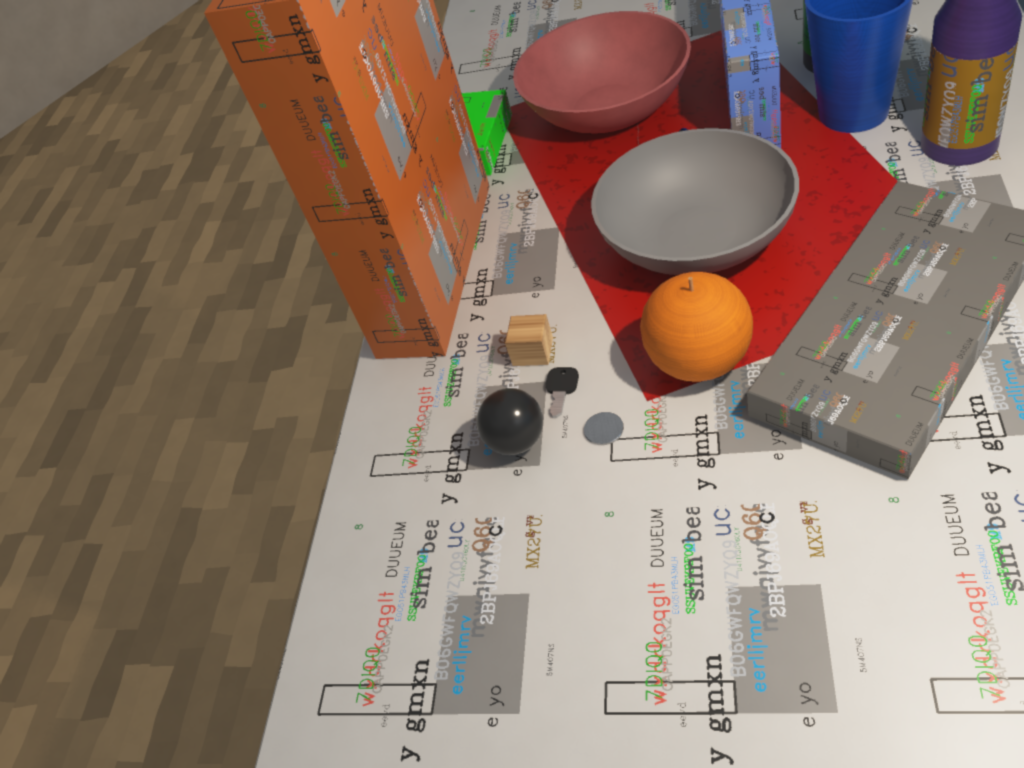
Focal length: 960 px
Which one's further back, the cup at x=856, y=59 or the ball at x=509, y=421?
The cup.
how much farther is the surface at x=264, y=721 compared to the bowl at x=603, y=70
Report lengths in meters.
0.651 m.
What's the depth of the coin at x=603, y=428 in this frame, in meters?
0.612 m.
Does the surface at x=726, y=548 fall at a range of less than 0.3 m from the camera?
No.
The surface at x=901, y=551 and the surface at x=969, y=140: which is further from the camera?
The surface at x=969, y=140.
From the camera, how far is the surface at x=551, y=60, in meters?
0.862 m.
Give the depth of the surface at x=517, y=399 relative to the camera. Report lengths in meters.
0.593 m.
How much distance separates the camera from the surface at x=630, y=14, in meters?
0.848 m.
